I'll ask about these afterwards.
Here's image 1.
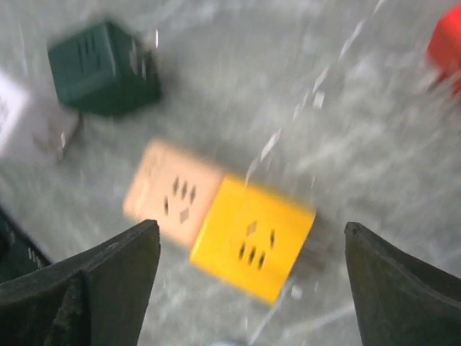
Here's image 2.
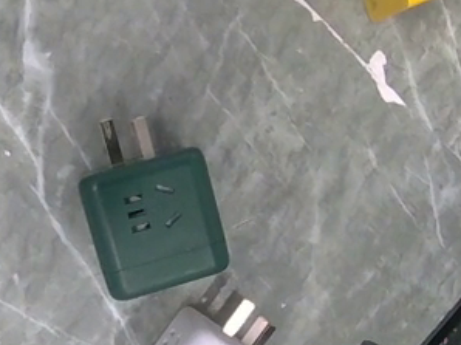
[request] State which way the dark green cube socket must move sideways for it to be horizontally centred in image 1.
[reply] right
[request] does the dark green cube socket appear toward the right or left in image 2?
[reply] left
